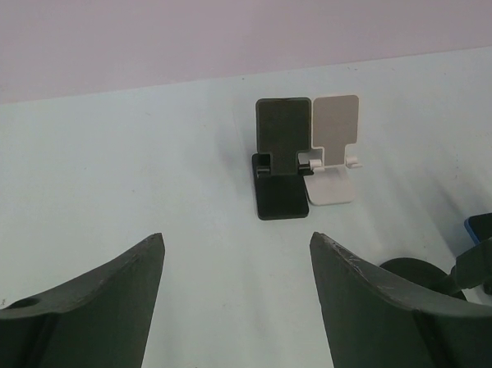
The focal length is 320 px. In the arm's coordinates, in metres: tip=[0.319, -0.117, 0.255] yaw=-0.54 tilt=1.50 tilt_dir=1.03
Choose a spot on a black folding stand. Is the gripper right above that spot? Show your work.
Black folding stand: pixel (282, 170)
Going straight down, the gripper lands at: (242, 338)
Gap right in the image: about 0.053 m
Gap up in the image: about 0.187 m
Image right, in the arm's axes = (cos(yaw), sin(yaw)) = (cos(-0.54), sin(-0.54)) = (0.858, -0.514)
Image up, in the arm's axes = (-sin(yaw), cos(yaw)) = (0.514, 0.858)
Move = gap right * image right + gap up * image up = 0.053 * (0.858, -0.514) + 0.187 * (0.514, 0.858) = (0.142, 0.133) m
Goal = tip + move = (0.319, -0.117) + (0.142, 0.133) = (0.461, 0.016) m
Distance to move = sqrt(0.142^2 + 0.133^2) = 0.195 m
Lined up (within 0.02 m)? 0.195 >= 0.02, so no
